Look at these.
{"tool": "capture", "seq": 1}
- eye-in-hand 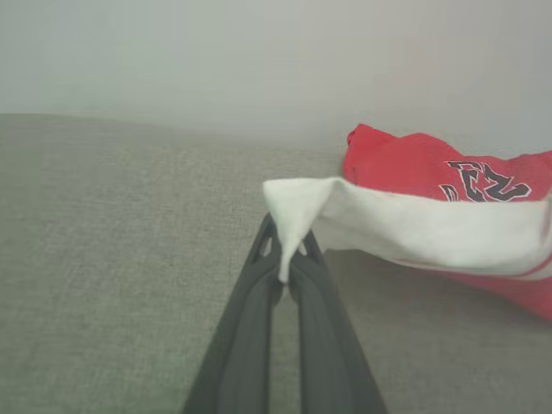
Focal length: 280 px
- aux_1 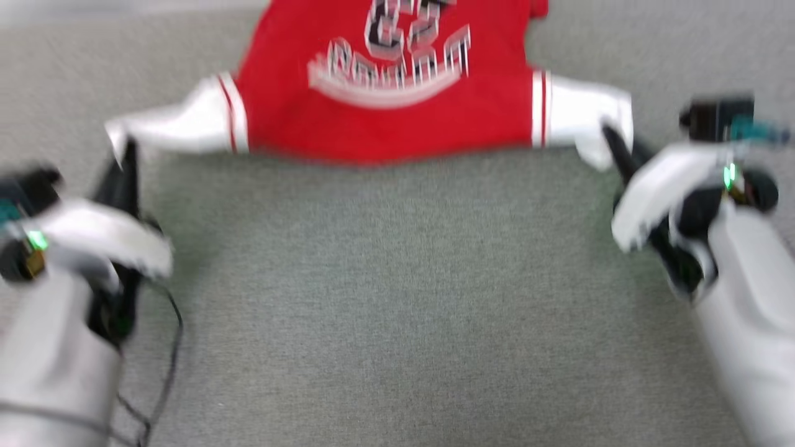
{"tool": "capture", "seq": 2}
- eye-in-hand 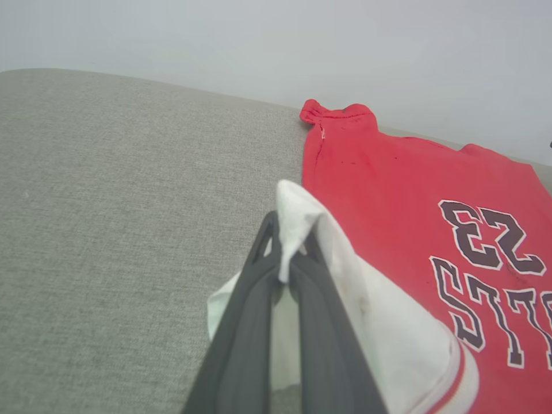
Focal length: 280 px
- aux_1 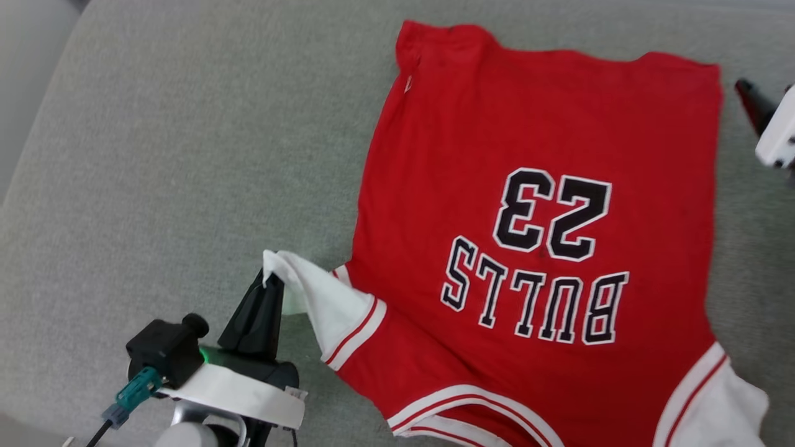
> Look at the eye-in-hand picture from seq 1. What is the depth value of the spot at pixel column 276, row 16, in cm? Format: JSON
{"answer_cm": 36}
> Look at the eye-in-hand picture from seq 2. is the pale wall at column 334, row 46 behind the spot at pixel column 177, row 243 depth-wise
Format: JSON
{"answer": true}
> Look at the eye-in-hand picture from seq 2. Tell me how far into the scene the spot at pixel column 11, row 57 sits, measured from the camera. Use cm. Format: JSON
{"answer_cm": 56}
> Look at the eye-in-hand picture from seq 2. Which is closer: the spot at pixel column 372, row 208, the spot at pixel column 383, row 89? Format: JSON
{"answer": "spot at pixel column 372, row 208"}
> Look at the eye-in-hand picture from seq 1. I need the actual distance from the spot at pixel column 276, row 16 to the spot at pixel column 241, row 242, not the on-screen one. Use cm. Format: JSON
{"answer_cm": 32}
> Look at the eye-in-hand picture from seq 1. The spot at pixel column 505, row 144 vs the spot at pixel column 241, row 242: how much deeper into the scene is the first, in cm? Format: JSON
{"answer_cm": 25}
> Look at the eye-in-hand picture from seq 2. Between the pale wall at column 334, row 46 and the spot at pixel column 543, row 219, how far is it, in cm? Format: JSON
{"answer_cm": 44}
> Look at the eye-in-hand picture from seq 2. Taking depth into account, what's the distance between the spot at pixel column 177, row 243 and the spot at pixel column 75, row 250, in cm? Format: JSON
{"answer_cm": 6}
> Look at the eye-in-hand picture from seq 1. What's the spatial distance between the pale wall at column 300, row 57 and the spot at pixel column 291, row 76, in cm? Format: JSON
{"answer_cm": 3}
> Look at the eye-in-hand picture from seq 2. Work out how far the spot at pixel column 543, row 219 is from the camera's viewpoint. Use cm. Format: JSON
{"answer_cm": 30}
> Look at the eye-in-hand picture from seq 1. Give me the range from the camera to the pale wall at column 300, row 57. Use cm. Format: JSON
{"answer_cm": 39}
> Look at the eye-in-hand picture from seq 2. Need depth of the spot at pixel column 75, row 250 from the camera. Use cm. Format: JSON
{"answer_cm": 18}
